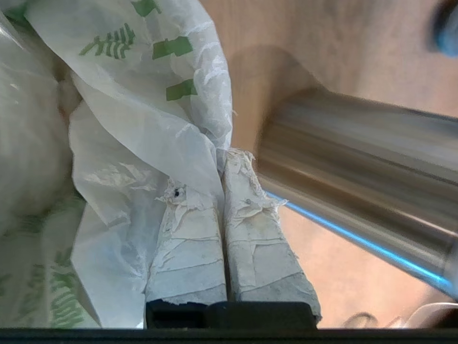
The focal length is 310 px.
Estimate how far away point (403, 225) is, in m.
0.382
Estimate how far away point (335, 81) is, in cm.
56.0
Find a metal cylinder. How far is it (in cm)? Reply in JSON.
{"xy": [375, 166], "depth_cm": 41.2}
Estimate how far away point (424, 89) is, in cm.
70.8
